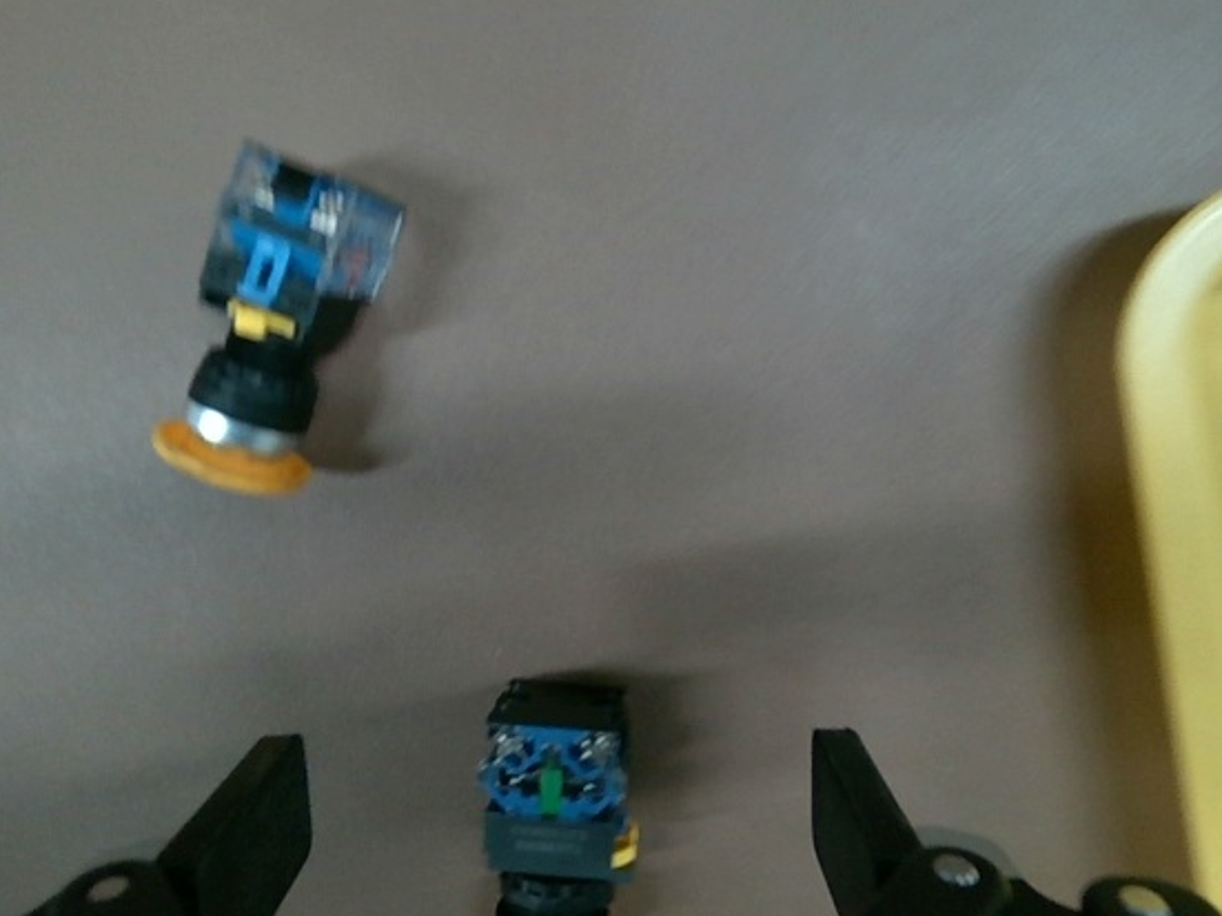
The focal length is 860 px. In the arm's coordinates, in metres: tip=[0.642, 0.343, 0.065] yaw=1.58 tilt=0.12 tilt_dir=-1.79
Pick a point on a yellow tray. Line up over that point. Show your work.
Yellow tray: at (1220, 338)
Going straight down, the gripper lands at: (603, 636)
Gap right in the image ≈ 0.153 m
Gap up in the image ≈ 0.077 m
Image right, in the arm's axes = (cos(yaw), sin(yaw)) = (cos(1.58), sin(1.58)) = (-0.009, 1.000)
Image up, in the arm's axes = (-sin(yaw), cos(yaw)) = (-1.000, -0.009)
Move = gap right * image right + gap up * image up = 0.153 * (-0.009, 1.000) + 0.077 * (-1.000, -0.009) = (-0.078, 0.152) m
Goal = tip + move = (0.642, 0.343) + (-0.078, 0.152) = (0.564, 0.495) m
Length of the move = sqrt((-0.078)^2 + 0.152^2) = 0.171 m
Already lined up (within 0.02 m)? 0.171 >= 0.02, so no
